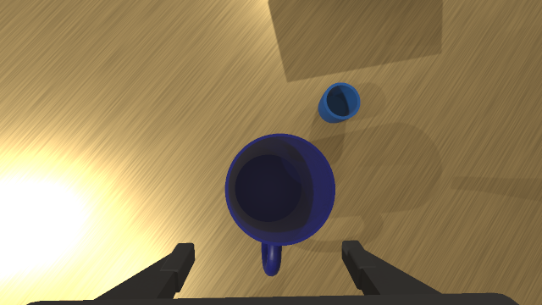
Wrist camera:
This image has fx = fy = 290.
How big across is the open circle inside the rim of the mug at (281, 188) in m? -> 0.069 m.
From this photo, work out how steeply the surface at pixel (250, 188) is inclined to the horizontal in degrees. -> 0 deg.
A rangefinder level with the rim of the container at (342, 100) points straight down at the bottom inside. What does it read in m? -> 0.026 m.
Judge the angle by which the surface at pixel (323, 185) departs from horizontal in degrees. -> 89 deg.
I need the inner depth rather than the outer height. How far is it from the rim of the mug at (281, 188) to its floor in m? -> 0.087 m.
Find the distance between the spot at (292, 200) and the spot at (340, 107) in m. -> 0.108 m.
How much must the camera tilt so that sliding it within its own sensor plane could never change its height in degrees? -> 9 deg.
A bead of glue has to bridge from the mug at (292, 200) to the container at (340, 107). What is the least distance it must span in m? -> 0.053 m.
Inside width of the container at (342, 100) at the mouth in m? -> 0.030 m.
